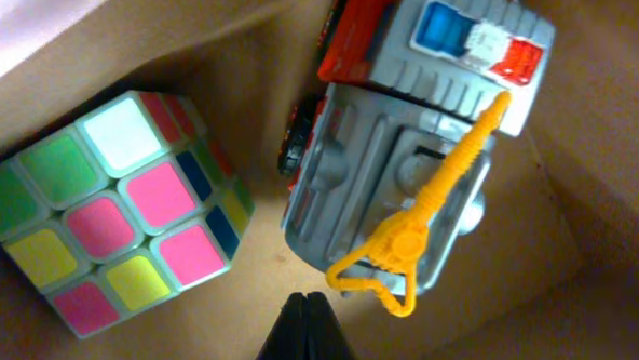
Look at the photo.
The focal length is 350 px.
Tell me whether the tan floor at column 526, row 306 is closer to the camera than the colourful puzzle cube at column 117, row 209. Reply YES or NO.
NO
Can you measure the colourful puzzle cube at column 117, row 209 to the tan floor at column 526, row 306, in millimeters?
around 189 mm
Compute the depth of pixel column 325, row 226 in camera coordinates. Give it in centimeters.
around 9.4 cm
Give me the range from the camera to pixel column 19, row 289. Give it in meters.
around 0.096 m
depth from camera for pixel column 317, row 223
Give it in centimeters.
around 9.5 cm
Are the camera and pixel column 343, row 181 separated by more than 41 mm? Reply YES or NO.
YES
